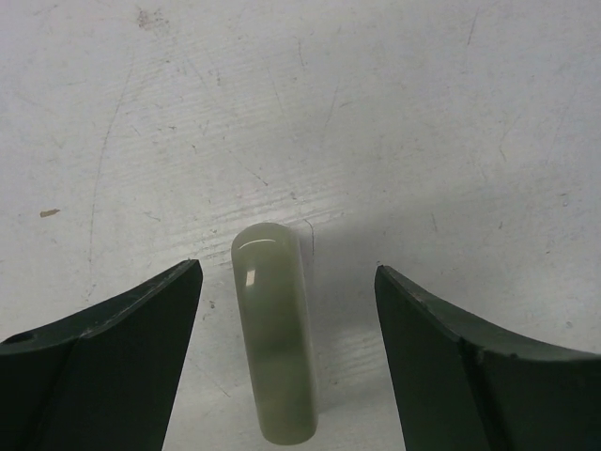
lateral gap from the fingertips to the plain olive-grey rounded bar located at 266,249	left by 9 millimeters
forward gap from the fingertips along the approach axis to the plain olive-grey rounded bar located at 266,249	14 millimeters
